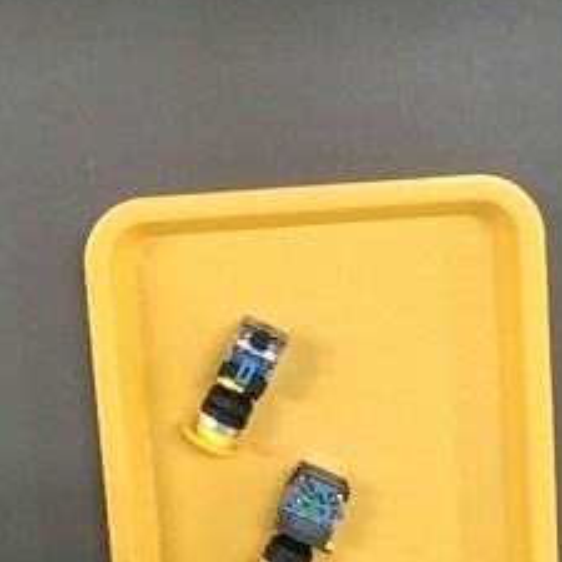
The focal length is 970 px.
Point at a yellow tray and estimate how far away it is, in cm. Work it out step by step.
Location: (405, 285)
Edge pixels: (107, 476), (551, 447)
Size in the image = sqrt((551 - 107)^2 + (476 - 447)^2) = 445 px
Actual size ≈ 26.5 cm
Distance = focal length * actual size / size in the image = 970 * 26.5 / 445 = 57.8 cm
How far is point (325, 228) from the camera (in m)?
0.587
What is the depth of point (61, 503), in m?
0.619
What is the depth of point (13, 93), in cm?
59.3
